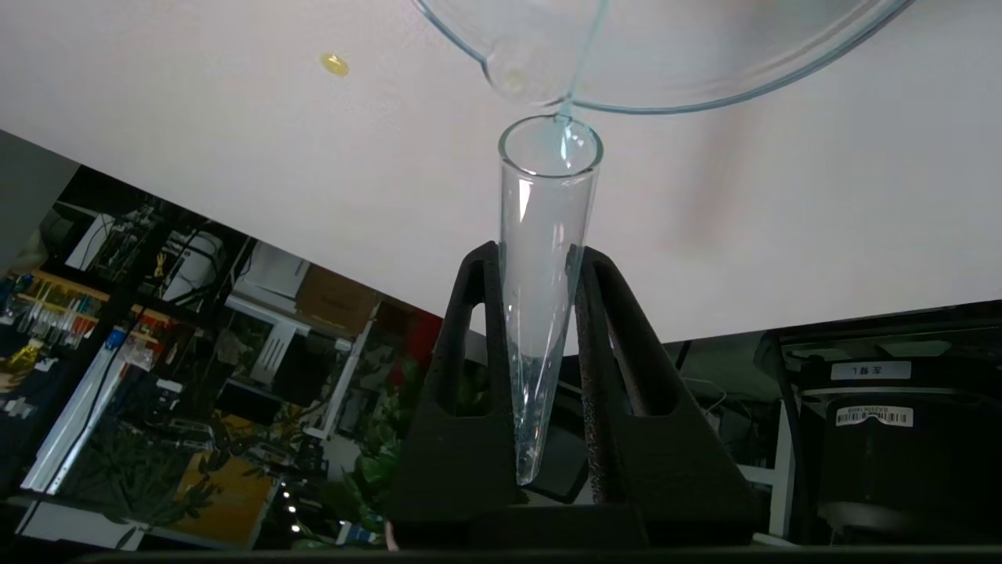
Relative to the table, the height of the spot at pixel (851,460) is 0.06 m.
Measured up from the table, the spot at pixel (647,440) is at 0.11 m.
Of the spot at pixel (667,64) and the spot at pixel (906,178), the spot at pixel (906,178) is lower.
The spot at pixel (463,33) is 0.04 m above the table.
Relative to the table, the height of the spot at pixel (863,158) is 0.00 m.
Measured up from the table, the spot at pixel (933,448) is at 0.04 m.
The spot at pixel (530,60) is 0.04 m above the table.
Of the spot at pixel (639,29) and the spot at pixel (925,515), the spot at pixel (925,515) is higher.
